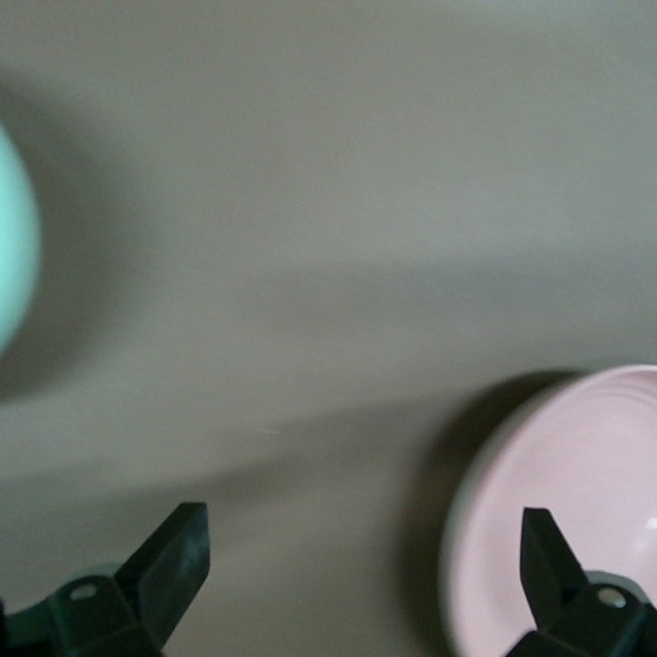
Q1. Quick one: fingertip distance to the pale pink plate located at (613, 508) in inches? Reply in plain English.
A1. I estimate 7.9 in.

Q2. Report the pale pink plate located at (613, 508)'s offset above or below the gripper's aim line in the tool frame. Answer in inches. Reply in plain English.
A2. It's 2.0 in down.

